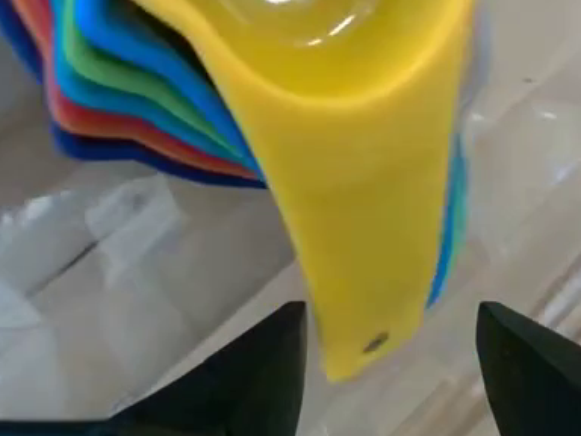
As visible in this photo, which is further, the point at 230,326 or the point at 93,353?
the point at 230,326

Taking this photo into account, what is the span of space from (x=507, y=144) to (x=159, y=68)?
167mm

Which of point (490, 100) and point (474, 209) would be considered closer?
point (490, 100)

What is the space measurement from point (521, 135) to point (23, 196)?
199mm

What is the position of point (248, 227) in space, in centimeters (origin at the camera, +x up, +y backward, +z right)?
(-0.4, -17.0, -1.4)

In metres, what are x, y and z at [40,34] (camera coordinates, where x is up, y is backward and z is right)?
(0.040, -0.117, -0.055)

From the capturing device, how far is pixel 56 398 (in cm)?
16.1

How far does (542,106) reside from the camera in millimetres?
220

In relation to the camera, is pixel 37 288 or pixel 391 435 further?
pixel 391 435

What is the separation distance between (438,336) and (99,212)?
0.179m

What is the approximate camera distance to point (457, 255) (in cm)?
23.0

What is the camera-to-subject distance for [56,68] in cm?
11.5

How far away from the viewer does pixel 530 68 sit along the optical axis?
8.15 inches

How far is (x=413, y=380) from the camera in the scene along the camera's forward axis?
25.3cm

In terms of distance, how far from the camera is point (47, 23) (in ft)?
0.380

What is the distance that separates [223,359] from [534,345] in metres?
0.051

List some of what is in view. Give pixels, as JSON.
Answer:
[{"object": "yellow cup", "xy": [320, 24]}, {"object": "measuring cups", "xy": [215, 100]}]

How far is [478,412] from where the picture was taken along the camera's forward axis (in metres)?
0.305
